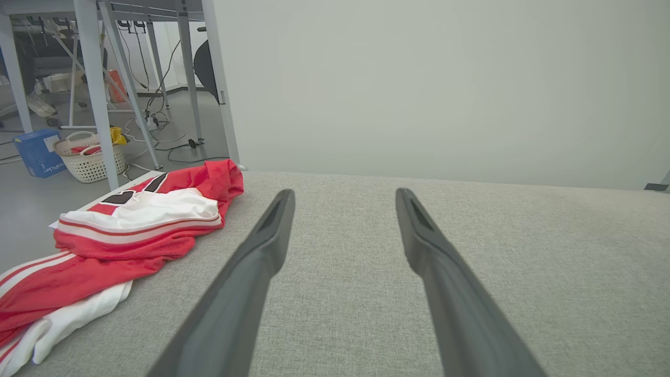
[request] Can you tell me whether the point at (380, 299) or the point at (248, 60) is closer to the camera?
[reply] point at (380, 299)
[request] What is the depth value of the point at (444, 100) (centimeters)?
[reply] 60.2
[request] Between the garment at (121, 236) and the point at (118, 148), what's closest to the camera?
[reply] garment at (121, 236)
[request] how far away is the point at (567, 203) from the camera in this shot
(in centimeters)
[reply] 40.2
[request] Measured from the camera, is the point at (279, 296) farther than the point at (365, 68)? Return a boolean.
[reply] false
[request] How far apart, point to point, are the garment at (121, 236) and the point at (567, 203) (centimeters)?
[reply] 61.4
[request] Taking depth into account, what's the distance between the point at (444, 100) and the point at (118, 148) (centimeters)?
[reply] 140.0
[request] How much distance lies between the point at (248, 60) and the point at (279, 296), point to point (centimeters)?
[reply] 57.1
